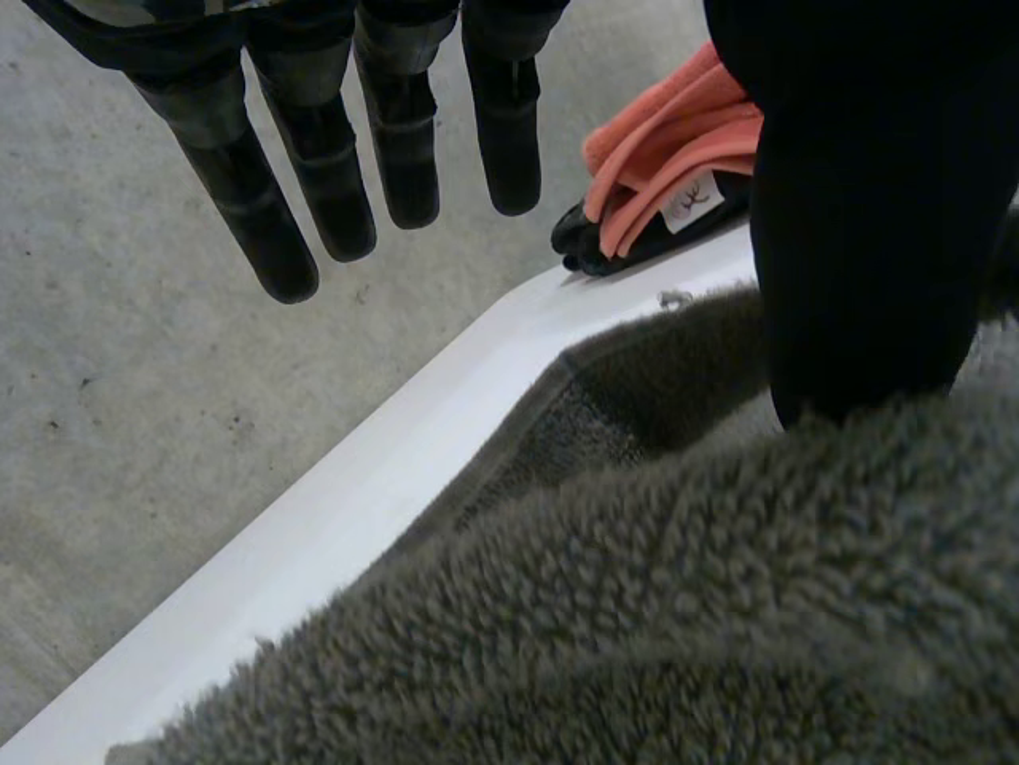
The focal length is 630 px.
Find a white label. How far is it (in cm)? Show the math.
Position in the image: (698, 198)
Opposite edges: (664, 220), (716, 185)
Apparent size = √((716 − 664)² + (220 − 185)²) = 63 px
Real size ≈ 4.5 cm
Depth = focal length × real size ÷ apparent size = 630 × 4.5 ÷ 63 = 45.0 cm
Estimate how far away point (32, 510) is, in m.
0.434
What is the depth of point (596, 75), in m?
1.265
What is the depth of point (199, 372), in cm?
54.2
